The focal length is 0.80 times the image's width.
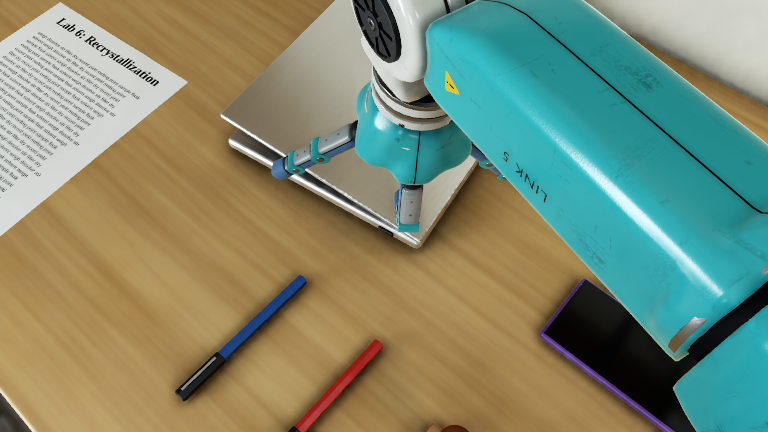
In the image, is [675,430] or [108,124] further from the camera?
[108,124]

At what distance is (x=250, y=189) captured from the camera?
0.602 meters

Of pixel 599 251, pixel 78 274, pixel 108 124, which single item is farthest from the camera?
pixel 108 124

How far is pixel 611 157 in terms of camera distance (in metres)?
0.206

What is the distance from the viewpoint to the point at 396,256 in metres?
0.565

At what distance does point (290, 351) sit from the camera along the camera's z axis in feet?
1.699

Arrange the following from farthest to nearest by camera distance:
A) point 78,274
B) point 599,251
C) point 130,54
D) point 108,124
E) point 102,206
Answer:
point 130,54
point 108,124
point 102,206
point 78,274
point 599,251

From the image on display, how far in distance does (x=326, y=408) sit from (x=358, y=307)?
0.091 m

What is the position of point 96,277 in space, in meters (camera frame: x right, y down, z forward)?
(-0.258, 0.055, 0.552)

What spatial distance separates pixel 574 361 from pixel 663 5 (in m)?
0.414

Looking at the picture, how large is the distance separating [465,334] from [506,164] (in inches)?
11.66

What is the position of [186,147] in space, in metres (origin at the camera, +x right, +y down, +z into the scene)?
(-0.201, -0.070, 0.628)

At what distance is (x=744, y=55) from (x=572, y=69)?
53.5 cm

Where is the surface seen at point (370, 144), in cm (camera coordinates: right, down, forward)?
(-0.9, -4.6, 39.3)

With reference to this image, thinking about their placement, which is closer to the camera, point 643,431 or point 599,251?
point 599,251

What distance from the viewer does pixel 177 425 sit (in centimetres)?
48.6

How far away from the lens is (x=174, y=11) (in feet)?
2.404

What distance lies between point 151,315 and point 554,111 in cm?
42.8

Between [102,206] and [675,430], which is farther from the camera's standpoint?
[102,206]

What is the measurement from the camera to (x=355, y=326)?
1.738 feet

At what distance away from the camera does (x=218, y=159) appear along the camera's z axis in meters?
0.621

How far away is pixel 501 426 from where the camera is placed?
48.8 cm

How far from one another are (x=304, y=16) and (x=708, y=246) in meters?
0.628
